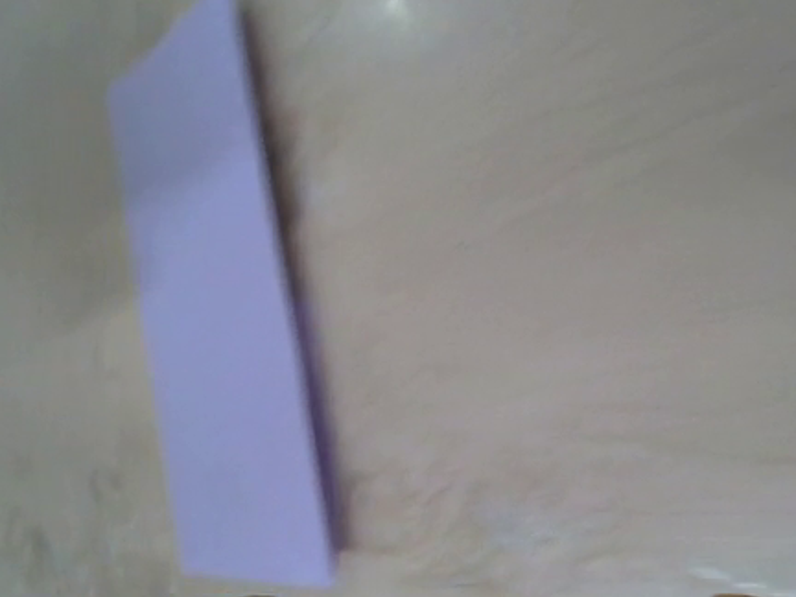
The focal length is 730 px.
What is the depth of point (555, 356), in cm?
19.3
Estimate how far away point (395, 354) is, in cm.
22.5
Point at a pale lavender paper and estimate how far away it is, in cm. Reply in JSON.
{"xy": [209, 260], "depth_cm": 27.1}
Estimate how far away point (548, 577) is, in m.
0.202
